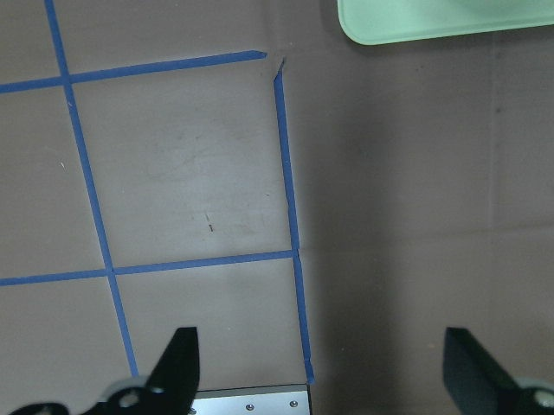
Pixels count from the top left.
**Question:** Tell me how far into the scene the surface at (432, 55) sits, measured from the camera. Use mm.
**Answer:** 443 millimeters.

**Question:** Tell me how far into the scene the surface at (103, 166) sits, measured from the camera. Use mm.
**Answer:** 483 millimeters.

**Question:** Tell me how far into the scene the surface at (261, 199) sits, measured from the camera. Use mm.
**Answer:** 491 millimeters.

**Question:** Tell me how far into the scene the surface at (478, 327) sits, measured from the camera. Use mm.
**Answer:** 535 millimeters.

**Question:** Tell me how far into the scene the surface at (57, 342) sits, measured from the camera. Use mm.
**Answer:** 553 millimeters.

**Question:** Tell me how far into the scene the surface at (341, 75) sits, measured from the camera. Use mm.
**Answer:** 451 millimeters.

